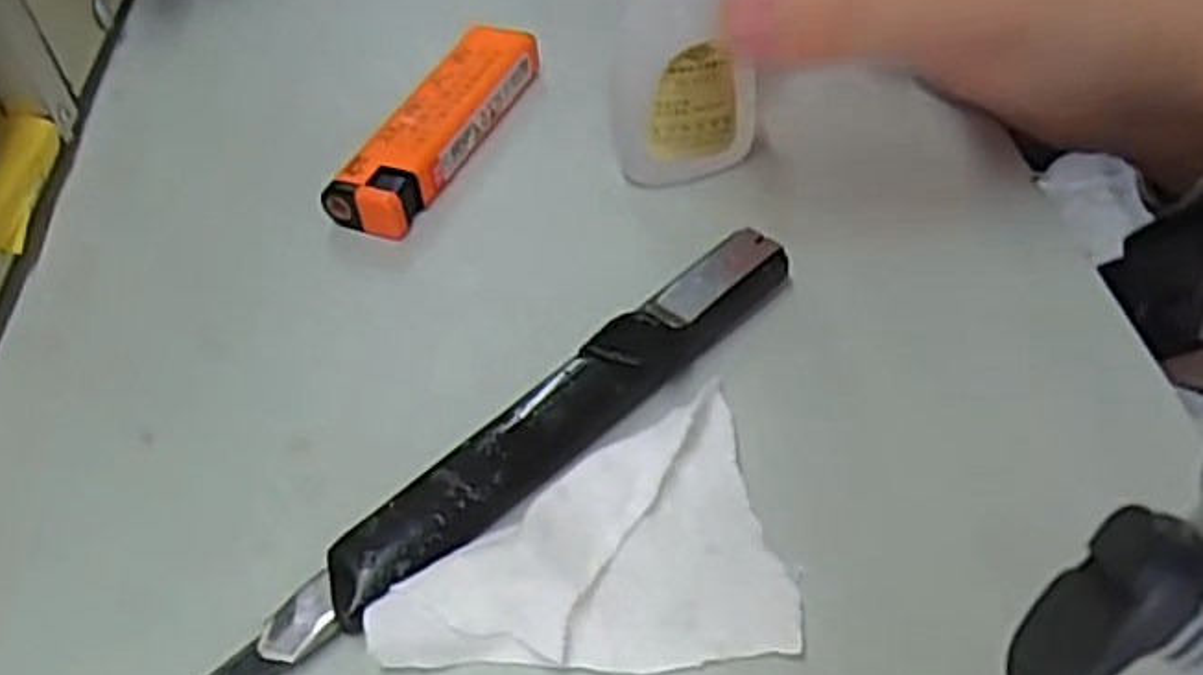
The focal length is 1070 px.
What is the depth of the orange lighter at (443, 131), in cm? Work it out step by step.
Opposite edges: (529, 32), (347, 229)
Actual size ≈ 7.2 cm
Size in pixels = √((529 - 347)² + (229 - 32)²) = 268 px
Depth = focal length × actual size / size in pixels = 1070 × 7.2 / 268 = 28.7 cm
